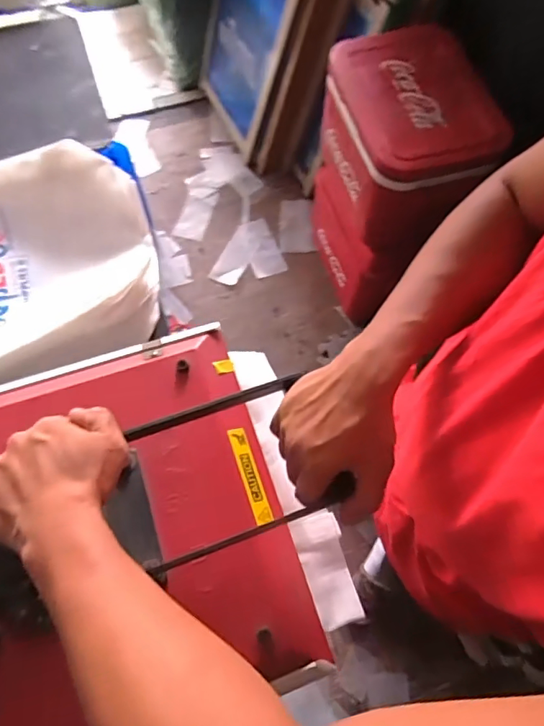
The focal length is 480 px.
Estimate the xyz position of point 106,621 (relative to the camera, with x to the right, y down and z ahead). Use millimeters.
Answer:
(-98, 152, 286)

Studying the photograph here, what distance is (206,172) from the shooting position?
1959 millimetres

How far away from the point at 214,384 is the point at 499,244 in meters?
0.323

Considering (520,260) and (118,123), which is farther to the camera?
(118,123)

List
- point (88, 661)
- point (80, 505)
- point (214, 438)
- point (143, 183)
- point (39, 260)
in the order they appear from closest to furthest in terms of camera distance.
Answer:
point (88, 661) < point (80, 505) < point (214, 438) < point (39, 260) < point (143, 183)

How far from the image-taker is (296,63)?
1.599 meters

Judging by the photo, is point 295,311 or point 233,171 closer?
point 295,311

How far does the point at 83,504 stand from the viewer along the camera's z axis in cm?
35.3

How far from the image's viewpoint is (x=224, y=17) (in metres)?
1.973

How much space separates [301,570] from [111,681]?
255mm

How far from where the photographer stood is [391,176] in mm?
1077

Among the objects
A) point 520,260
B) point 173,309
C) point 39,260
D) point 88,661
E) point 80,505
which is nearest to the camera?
point 88,661

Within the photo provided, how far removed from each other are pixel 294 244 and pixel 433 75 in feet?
2.556

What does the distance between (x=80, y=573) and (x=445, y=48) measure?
143.9cm

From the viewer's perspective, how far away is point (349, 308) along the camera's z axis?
1.580 metres

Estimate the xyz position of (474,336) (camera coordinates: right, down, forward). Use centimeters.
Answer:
(16.5, -2.2, 38.6)

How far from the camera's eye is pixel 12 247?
2.384 ft

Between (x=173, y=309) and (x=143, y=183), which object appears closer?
(x=173, y=309)

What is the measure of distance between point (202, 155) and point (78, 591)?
6.539 feet

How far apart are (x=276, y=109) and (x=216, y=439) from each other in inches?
63.10

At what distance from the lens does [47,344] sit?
629 mm

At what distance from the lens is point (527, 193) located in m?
0.408

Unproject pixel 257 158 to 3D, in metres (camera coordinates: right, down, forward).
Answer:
(-0.058, -0.818, 1.900)
